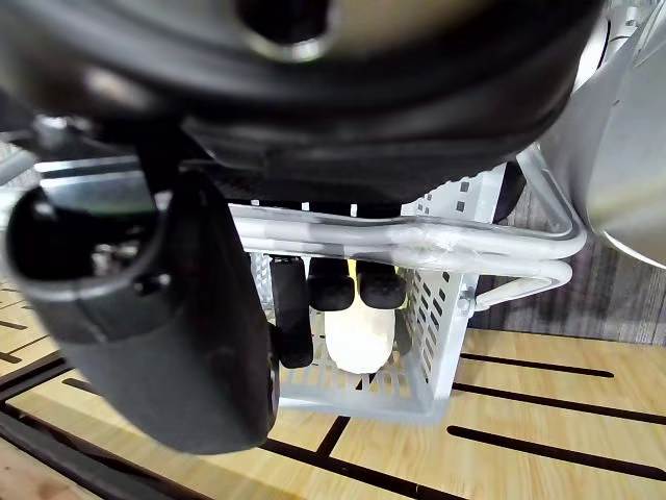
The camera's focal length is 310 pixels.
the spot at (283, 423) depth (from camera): 0.359m
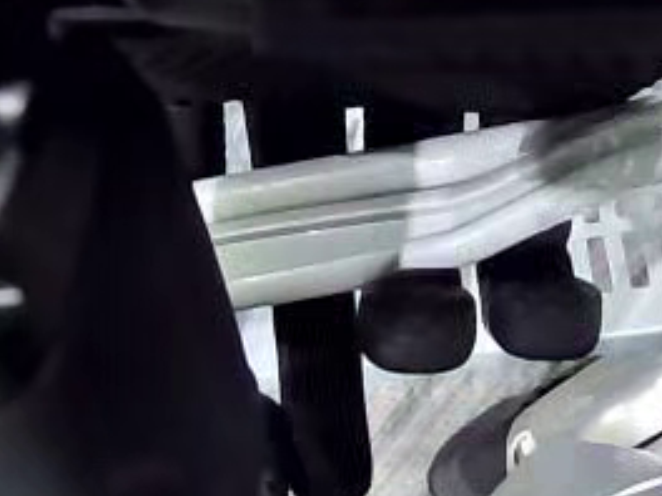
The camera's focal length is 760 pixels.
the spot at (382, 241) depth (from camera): 0.108m
